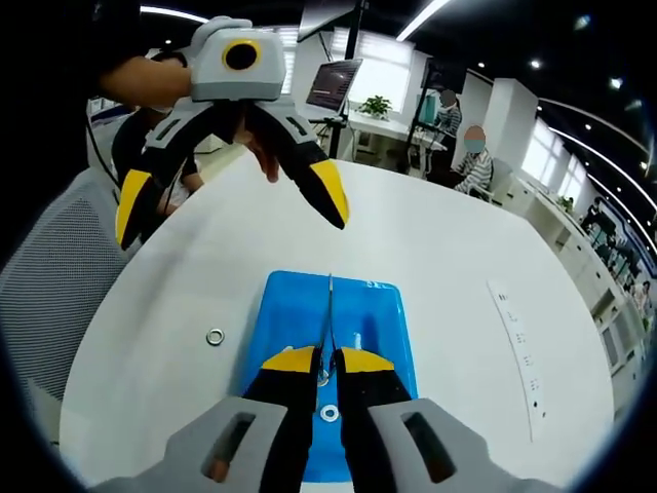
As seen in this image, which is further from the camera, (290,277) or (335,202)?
(290,277)

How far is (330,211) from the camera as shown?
14.4cm

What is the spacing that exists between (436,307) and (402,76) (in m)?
4.376

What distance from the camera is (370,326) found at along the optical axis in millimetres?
218

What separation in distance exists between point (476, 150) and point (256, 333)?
7.069 ft

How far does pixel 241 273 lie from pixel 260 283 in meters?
0.029

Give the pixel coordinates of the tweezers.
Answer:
(331, 308)

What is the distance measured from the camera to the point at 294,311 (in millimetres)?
216

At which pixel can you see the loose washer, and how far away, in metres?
(214, 337), 0.180 metres

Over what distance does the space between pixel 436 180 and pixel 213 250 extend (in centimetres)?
220.6

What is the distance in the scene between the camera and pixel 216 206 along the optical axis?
34.8 cm

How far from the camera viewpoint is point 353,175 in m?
0.556

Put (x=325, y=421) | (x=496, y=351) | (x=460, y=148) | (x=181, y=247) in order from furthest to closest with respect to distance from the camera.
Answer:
(x=460, y=148) > (x=181, y=247) > (x=496, y=351) > (x=325, y=421)

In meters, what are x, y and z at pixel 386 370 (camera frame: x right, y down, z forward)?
(0.024, 0.051, 0.081)

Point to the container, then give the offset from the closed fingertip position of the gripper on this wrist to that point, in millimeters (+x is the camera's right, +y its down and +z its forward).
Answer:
[376, 308], offset (43, -3, 88)

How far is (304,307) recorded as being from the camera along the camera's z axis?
0.215 metres

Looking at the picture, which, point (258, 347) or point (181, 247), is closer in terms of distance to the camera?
point (258, 347)

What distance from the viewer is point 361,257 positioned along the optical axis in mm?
310

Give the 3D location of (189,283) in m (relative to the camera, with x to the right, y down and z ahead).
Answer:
(-0.170, 0.040, 0.220)

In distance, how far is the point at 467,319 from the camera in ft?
0.804
